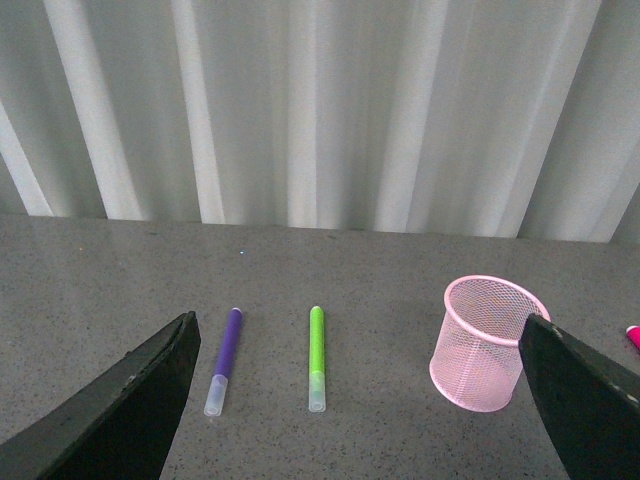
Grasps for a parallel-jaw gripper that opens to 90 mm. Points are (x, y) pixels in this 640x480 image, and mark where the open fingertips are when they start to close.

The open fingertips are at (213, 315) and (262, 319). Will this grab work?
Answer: No

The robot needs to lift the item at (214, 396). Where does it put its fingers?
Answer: [[209, 355], [243, 356]]

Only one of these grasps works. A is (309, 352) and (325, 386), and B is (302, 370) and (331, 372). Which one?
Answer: B

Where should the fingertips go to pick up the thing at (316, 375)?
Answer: [[298, 354], [333, 355]]

